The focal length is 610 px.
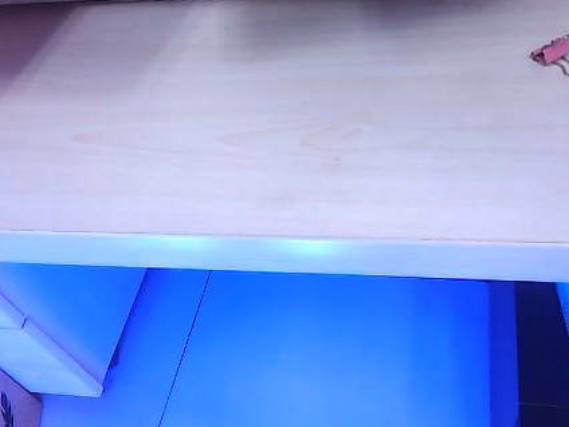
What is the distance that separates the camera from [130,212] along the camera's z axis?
0.269 meters

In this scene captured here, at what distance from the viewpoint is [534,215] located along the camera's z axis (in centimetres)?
22.5

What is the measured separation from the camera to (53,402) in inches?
41.24

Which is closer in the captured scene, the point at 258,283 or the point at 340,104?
the point at 340,104

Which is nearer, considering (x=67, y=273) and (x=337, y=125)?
(x=337, y=125)

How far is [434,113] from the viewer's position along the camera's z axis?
26.8 centimetres

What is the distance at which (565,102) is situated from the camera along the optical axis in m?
0.256

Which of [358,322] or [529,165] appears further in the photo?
[358,322]

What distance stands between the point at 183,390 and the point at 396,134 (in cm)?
84.5

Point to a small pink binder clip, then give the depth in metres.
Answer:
(552, 54), 0.275 metres

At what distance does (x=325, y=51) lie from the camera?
31.1 cm

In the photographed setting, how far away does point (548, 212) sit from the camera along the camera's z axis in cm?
22.4

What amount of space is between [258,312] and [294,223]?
2.777 ft

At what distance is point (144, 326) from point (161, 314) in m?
0.036

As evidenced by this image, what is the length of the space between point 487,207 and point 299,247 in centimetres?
7.5

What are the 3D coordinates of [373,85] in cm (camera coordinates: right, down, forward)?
(4.2, -6.1, 28.8)

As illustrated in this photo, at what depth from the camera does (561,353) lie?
502 millimetres

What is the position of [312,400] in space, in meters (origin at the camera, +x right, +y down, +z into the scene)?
(0.043, 0.293, 0.953)
